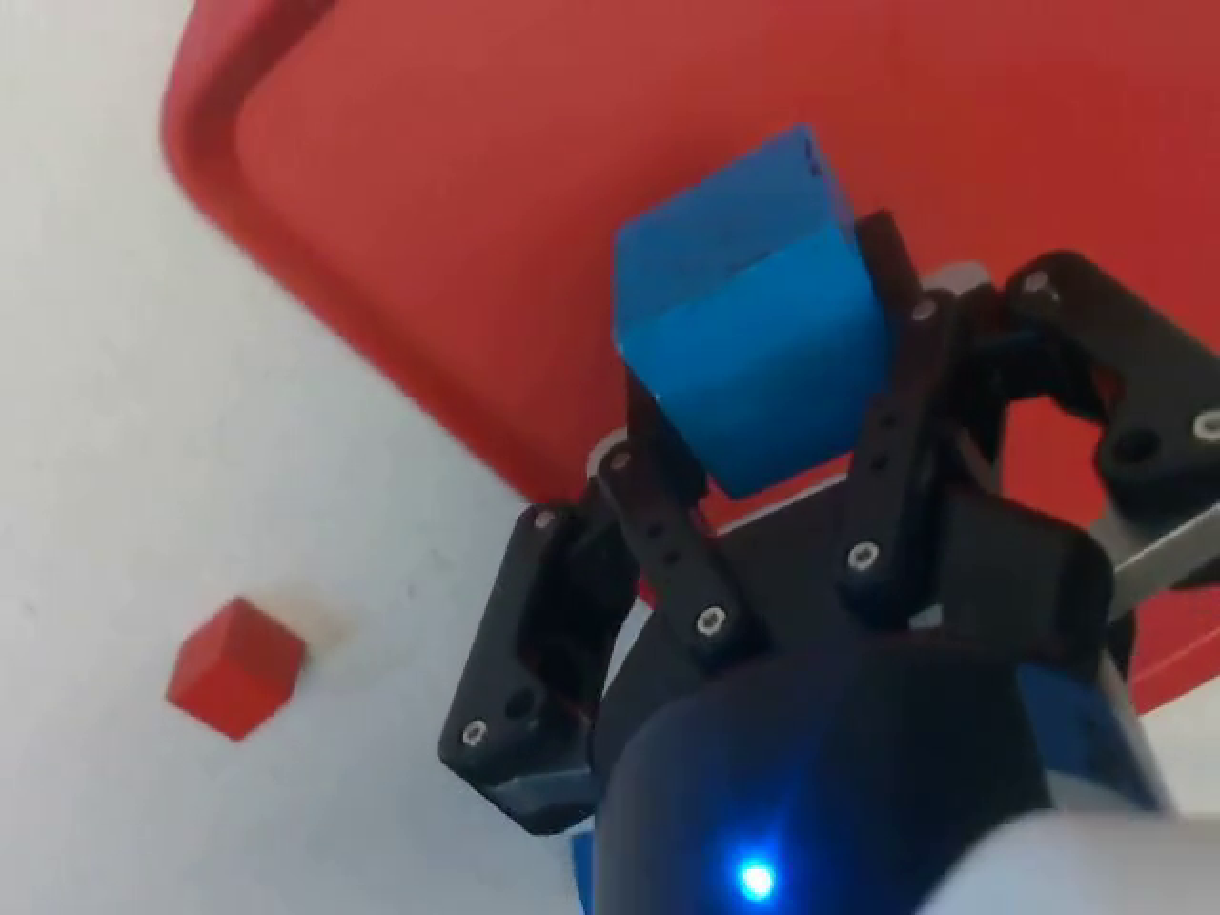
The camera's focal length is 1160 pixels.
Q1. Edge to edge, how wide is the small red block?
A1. 0.040 meters

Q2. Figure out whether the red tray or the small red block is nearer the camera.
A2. the red tray

